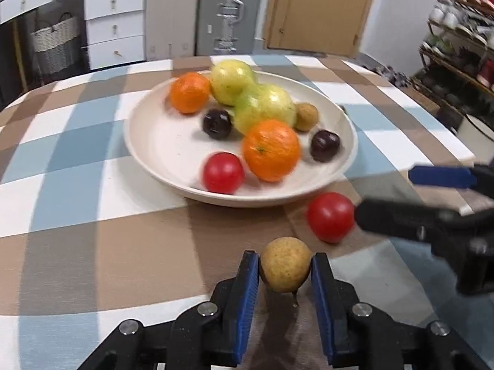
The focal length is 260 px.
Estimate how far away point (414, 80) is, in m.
1.422
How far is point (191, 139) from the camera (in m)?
0.209
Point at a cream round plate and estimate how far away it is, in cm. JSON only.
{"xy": [168, 141], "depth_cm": 20.3}
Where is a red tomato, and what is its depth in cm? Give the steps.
Position in the image: (330, 210)
Endpoints: (313, 198), (347, 232)
Size in pixels = √((347 - 313)² + (232 - 198)²) = 48 px
True size ≈ 2.9 cm
Distance from the camera = focal length · true size / size in pixels = 260 · 2.9 / 48 = 15.7 cm
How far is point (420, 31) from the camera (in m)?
1.480
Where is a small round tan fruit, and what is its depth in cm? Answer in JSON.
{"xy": [286, 258], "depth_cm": 11.3}
